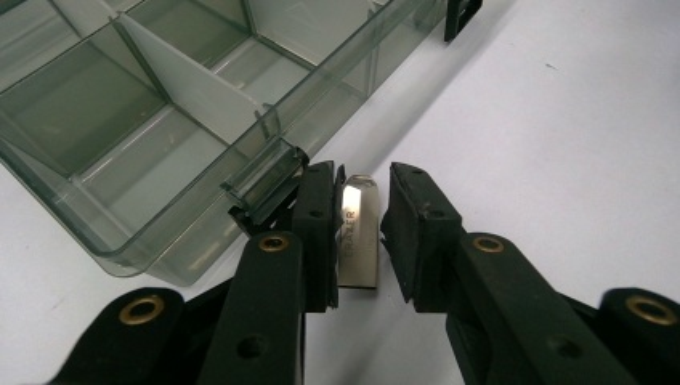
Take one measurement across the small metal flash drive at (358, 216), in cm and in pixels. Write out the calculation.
Real size ≈ 3.5 cm
Endpoints: (357, 286), (360, 175)
Size in the image = √((360 − 357)² + (286 − 175)²) = 111 px
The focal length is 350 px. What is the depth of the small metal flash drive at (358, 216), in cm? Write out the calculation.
Distance from the camera = focal length × real size / size in the image = 350 × 3.5 / 111 = 11.0 cm
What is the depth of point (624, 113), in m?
0.14
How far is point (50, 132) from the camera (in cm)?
11.0
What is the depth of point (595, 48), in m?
0.15
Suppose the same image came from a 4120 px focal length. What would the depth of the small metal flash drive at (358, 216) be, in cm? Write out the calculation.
Distance from the camera = focal length × real size / size in the image = 4120 × 3.5 / 111 = 129.9 cm
